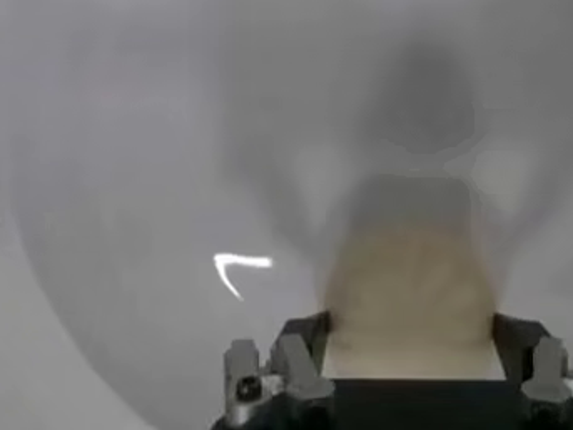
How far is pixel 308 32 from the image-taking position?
242 mm

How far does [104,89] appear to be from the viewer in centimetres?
25.1

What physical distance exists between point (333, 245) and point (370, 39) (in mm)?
95

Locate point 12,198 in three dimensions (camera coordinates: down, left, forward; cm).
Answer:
(-0.8, 12.3, 27.5)

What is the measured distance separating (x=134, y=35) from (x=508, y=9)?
16.4cm

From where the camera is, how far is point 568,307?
245 millimetres

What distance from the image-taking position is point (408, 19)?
0.776ft

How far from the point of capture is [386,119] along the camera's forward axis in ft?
0.802

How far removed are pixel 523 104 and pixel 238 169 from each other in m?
0.134

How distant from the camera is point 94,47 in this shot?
246mm

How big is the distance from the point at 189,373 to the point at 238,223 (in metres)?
0.074

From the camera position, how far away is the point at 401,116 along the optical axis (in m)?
0.244

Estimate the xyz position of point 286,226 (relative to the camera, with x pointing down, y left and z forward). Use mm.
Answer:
(5, -1, 257)

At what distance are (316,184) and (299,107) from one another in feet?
0.116

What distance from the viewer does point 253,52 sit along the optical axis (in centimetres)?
24.5

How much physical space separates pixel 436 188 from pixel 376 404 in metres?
0.120

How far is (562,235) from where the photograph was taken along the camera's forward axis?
24.2 centimetres

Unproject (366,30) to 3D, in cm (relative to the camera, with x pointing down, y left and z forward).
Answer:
(-8.2, -3.6, 24.0)
